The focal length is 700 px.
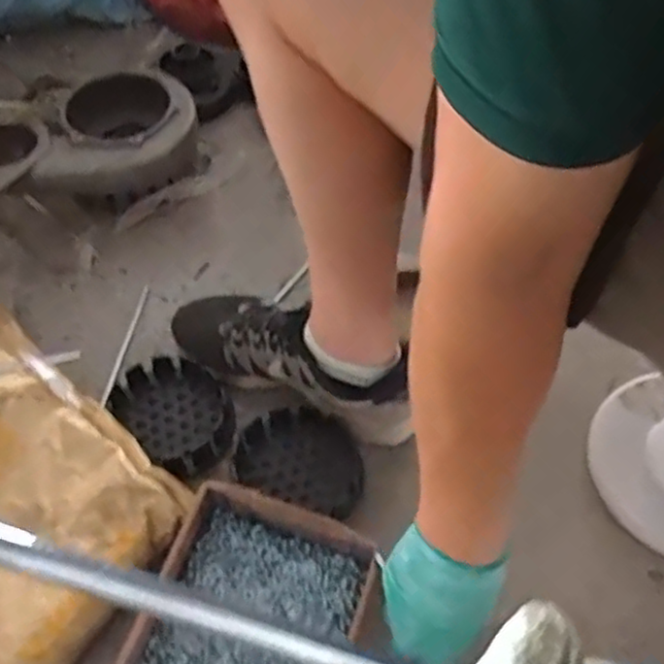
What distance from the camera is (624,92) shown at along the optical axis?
0.913ft

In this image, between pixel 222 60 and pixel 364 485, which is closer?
pixel 364 485

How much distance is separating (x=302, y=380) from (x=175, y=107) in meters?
0.40

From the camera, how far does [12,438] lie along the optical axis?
0.63 meters

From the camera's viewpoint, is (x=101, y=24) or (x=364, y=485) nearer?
(x=364, y=485)

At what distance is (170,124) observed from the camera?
851 mm

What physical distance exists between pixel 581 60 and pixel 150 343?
60.8 cm

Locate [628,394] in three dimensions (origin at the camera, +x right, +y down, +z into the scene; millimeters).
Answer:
(314, 69, 763)

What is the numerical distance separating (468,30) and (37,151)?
648mm

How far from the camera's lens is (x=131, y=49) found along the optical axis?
3.767 ft

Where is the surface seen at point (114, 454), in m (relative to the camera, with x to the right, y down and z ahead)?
(-0.209, 0.118, 0.644)

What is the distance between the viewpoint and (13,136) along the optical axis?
849mm

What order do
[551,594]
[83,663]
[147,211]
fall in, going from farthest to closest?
1. [147,211]
2. [551,594]
3. [83,663]

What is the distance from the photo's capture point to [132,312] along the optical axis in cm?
81.0

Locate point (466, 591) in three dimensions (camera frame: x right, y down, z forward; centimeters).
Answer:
(10.2, 19.9, 52.4)

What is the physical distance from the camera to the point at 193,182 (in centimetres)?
92.3

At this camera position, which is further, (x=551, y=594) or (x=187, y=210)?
(x=187, y=210)

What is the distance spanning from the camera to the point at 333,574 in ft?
2.02

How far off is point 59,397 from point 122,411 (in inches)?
3.02

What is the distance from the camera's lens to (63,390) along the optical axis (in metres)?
0.67

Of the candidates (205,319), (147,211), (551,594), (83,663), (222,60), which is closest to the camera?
(83,663)

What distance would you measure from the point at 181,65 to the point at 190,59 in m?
0.02

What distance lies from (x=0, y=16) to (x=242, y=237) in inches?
20.77
